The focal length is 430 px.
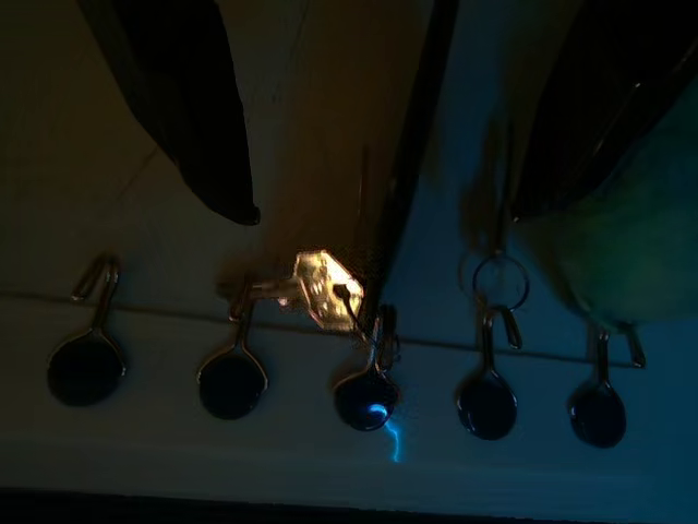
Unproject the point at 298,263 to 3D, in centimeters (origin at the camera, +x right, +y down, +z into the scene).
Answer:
(-1.6, -0.2, 13.8)

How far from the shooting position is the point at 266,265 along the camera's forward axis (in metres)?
0.137

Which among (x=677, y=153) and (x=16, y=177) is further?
(x=16, y=177)

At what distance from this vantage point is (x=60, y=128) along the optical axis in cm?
13.4

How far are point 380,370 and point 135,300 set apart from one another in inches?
3.06

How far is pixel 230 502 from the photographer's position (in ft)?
0.416

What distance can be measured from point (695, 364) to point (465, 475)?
0.315 ft

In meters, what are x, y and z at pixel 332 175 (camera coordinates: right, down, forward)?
(-0.006, -0.031, 0.145)

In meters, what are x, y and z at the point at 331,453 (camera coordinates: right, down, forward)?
(-0.006, 0.057, 0.132)

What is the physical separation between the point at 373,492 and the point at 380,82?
0.447ft

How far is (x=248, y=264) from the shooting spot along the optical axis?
0.136m

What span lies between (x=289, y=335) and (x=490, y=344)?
2.60 inches

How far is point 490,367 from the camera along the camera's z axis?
141mm

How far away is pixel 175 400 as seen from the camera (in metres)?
0.128

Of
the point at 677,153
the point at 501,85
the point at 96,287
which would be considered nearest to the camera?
the point at 677,153

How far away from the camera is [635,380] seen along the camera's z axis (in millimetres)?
150

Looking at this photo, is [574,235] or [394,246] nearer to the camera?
[574,235]

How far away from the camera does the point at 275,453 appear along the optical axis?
13.0 centimetres

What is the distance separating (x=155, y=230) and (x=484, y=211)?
0.358 ft

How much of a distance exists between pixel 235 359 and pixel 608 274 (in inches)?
4.33

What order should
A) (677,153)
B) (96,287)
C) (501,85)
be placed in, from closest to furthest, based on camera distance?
(677,153)
(96,287)
(501,85)

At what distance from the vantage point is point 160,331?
0.130 metres

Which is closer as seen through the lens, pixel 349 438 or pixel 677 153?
pixel 677 153
